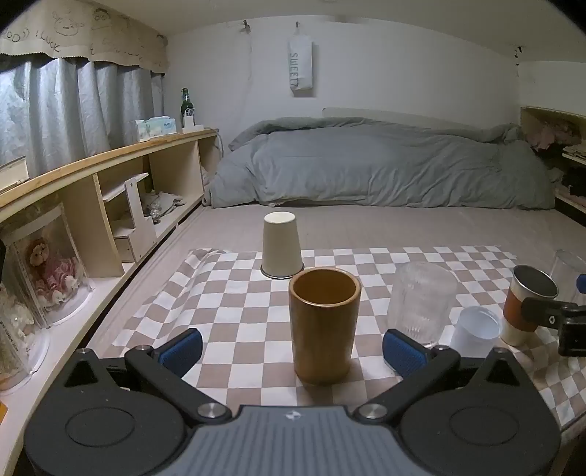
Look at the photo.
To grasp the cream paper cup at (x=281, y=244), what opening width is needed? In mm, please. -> 68 millimetres
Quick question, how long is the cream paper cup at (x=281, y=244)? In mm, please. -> 123 millimetres
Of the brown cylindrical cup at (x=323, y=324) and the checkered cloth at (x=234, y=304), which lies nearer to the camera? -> the brown cylindrical cup
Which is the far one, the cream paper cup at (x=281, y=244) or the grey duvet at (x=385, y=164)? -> the grey duvet
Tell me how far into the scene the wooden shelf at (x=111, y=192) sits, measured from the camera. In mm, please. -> 528 millimetres
